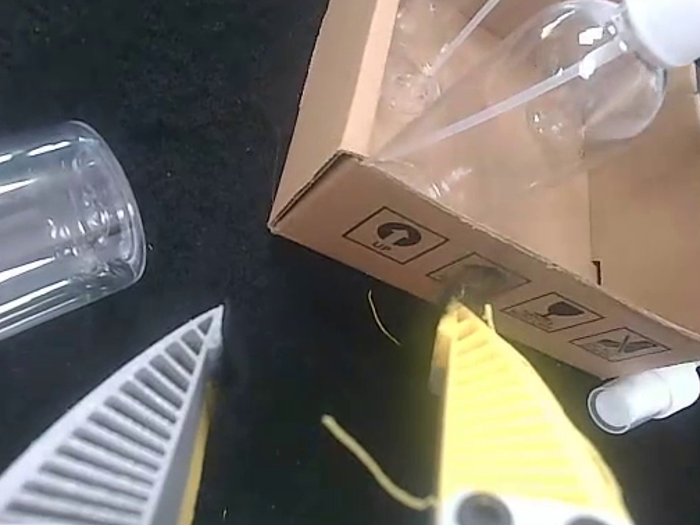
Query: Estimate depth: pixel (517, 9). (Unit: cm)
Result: Around 28.4 centimetres
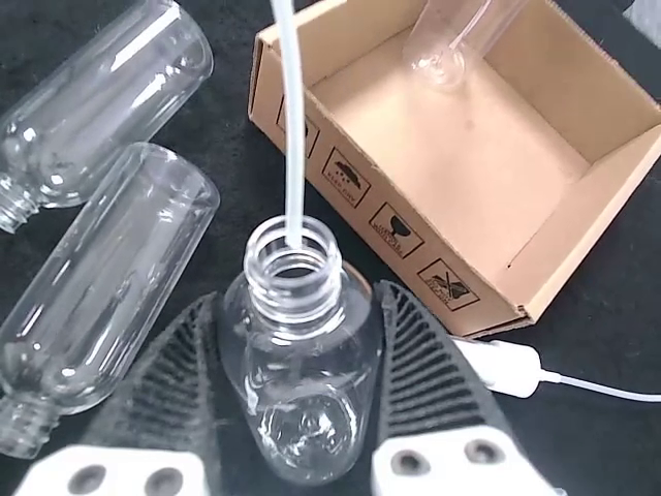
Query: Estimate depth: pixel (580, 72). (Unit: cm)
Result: Around 25.3 centimetres
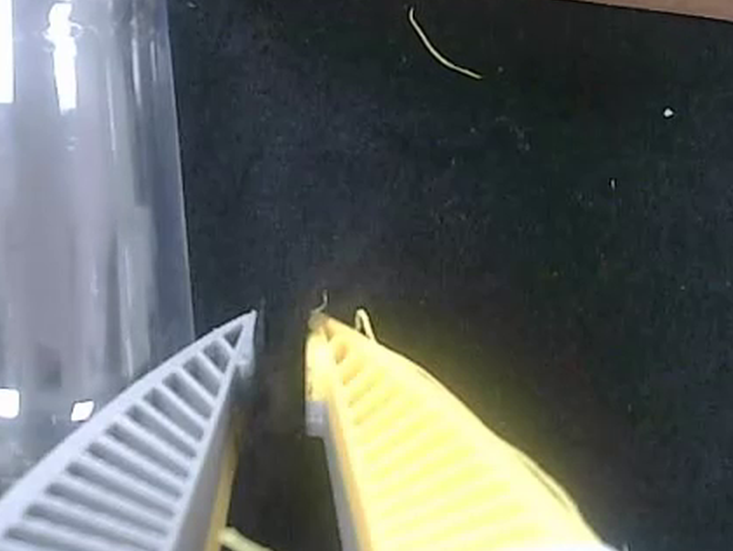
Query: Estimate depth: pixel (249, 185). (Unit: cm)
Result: Around 15.3 centimetres
